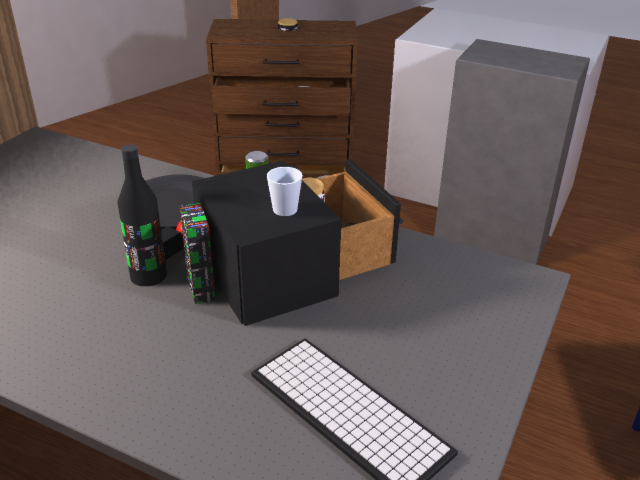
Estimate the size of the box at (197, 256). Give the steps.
Real size ≈ 19.5 cm
Edges: (192, 204), (203, 301)
Size in pixels = √((203 - 192)² + (301 - 204)²) = 98 px
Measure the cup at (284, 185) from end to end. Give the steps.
Real size ≈ 9.3 cm
Edges: (284, 167), (284, 215)
Size in pixels = 215 - 167 = 48 px
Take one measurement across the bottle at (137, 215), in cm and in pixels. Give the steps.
Real size ≈ 7.2 cm
Edges: (120, 218), (158, 212)
Size in pixels = √((158 - 120)² + (218 - 212)²) = 38 px
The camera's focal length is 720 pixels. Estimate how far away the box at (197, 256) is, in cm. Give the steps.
Distance = focal length × real size / size in pixels = 720 × 19.5 / 98 = 143.3 cm
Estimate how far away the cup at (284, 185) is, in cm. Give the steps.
Distance = focal length × real size / size in pixels = 720 × 9.3 / 48 = 139.5 cm
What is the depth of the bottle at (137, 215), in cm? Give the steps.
Distance = focal length × real size / size in pixels = 720 × 7.2 / 38 = 136.4 cm
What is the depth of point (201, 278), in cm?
142.3
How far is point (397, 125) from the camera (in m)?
3.206
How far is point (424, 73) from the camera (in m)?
3.021
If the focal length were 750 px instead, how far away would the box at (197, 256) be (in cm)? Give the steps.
Distance = focal length × real size / size in pixels = 750 × 19.5 / 98 = 149.2 cm
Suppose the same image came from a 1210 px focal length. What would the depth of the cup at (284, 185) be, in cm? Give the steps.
Distance = focal length × real size / size in pixels = 1210 × 9.3 / 48 = 234.4 cm
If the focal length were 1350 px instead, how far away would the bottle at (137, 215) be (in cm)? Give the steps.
Distance = focal length × real size / size in pixels = 1350 × 7.2 / 38 = 255.8 cm
